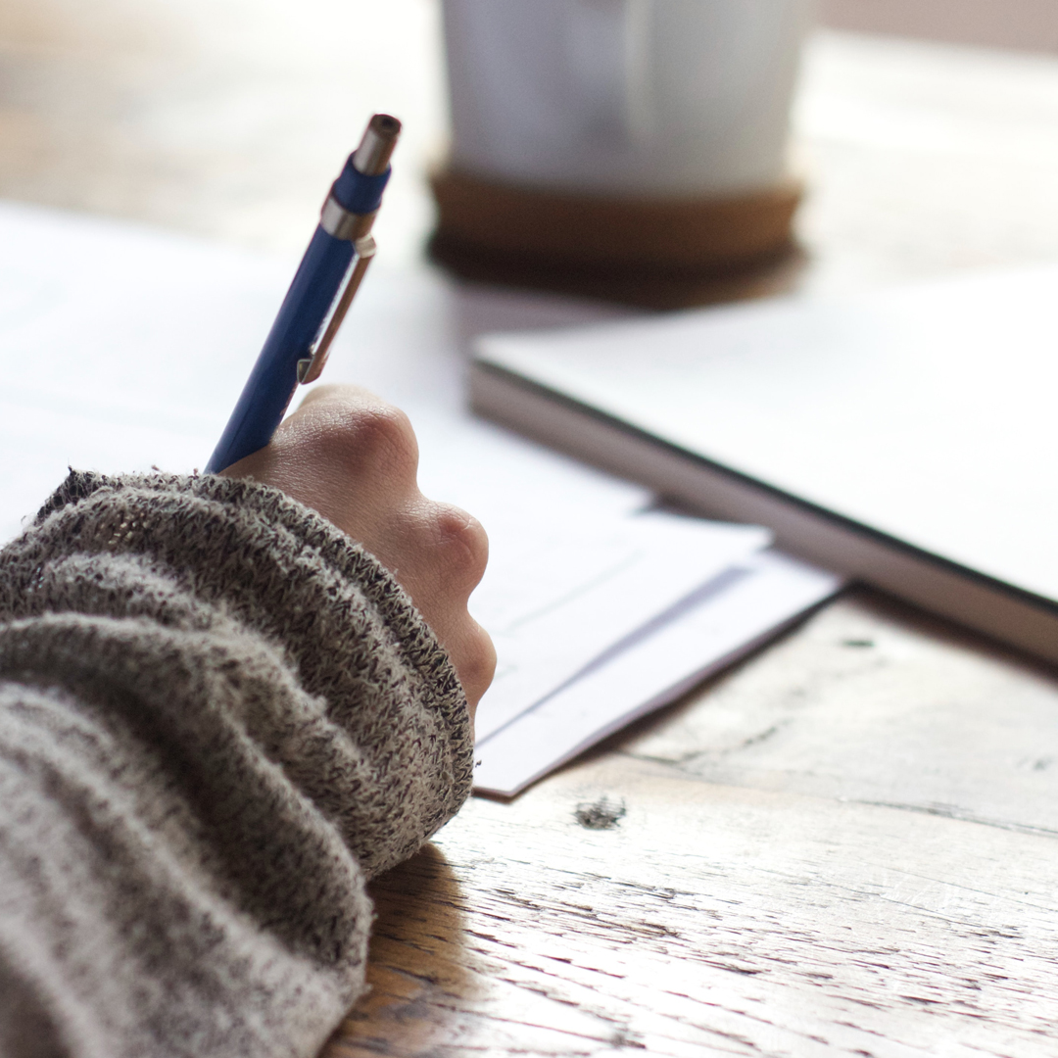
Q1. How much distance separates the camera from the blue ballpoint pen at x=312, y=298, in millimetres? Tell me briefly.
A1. 466 mm, roughly.

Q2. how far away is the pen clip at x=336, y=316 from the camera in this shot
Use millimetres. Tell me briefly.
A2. I'd say 474 mm.

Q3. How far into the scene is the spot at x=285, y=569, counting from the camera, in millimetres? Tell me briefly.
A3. 426 mm.

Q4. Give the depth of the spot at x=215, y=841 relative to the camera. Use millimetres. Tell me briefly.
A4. Approximately 402 mm.

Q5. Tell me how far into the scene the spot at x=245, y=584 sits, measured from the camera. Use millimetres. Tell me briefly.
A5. About 425 mm from the camera.

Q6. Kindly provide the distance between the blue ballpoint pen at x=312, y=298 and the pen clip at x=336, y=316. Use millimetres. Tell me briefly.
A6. I get 10 mm.

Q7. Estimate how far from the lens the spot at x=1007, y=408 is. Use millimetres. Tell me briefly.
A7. 644 mm or so.

